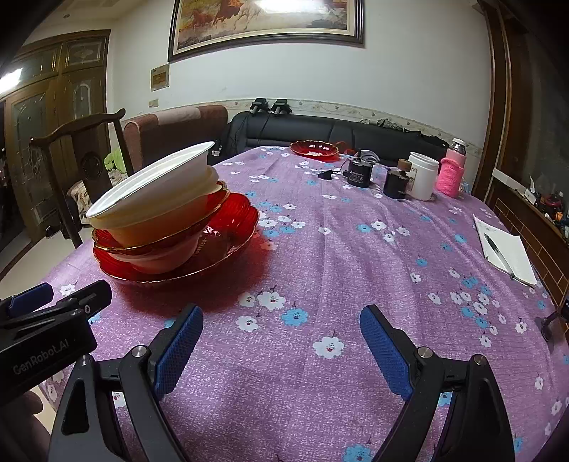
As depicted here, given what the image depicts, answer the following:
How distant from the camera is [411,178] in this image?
41.5 cm

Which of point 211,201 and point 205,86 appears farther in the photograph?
point 205,86

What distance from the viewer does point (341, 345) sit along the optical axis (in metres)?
0.17

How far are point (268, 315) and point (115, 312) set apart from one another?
15.6cm

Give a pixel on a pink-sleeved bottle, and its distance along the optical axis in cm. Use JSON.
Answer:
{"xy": [452, 174], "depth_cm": 47.3}

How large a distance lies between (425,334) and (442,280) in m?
0.10

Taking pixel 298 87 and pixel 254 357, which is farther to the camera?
pixel 298 87

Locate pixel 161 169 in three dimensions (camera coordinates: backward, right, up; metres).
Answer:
(-0.233, -0.150, 0.095)

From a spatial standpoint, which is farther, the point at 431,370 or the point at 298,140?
the point at 298,140

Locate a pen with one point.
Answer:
(499,254)

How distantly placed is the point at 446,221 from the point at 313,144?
1.733ft

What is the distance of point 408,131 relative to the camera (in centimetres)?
132.4

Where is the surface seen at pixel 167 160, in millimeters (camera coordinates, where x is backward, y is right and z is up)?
(-236, -145, 108)

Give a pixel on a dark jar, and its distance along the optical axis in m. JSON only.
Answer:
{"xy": [397, 183], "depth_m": 0.426}

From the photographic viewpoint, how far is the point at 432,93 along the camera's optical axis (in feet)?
3.60

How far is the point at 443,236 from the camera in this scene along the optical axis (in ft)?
1.06

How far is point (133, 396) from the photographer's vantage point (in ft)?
0.14

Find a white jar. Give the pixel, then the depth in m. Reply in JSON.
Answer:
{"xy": [423, 175], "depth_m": 0.424}

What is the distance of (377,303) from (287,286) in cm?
9.8

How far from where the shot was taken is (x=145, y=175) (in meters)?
0.23

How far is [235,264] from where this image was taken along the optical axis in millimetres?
246
